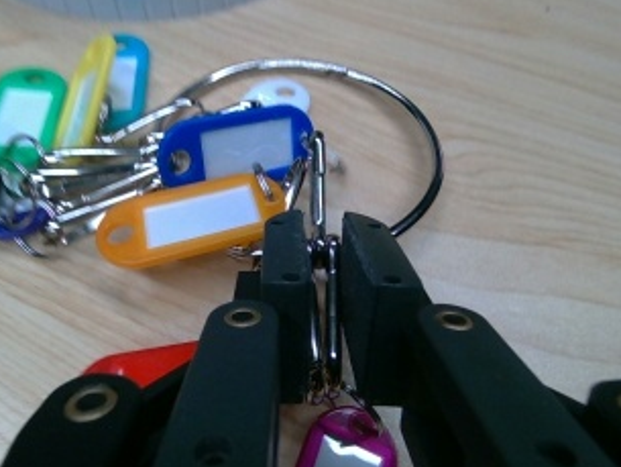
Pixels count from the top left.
What's the range from the camera to the spot at [567, 74] in inches? Digits only. 6.9
Which is closer: the spot at [369, 294], the key tags at pixel [204, 188]? spot at [369, 294]
Which is nearer to us in this shot, the spot at [605, 119] or the spot at [420, 396]? spot at [420, 396]
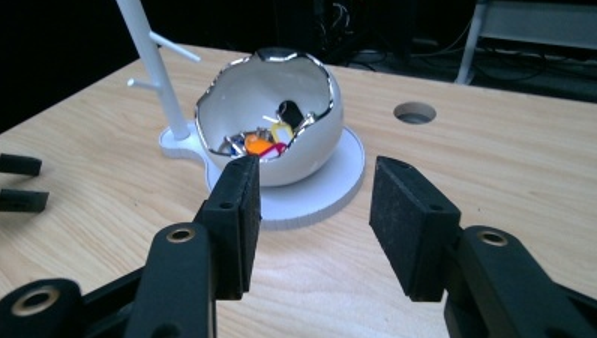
What's the range from the camera to the thin white post at pixel [149, 59] in inches? Digits only. 13.0
Which is closer: the white egg-shaped bowl at pixel [303, 152], the spot at [122, 193]? white egg-shaped bowl at pixel [303, 152]
Which is nearer to us in this shot, the spot at [348, 66] or the spot at [357, 206]? spot at [357, 206]
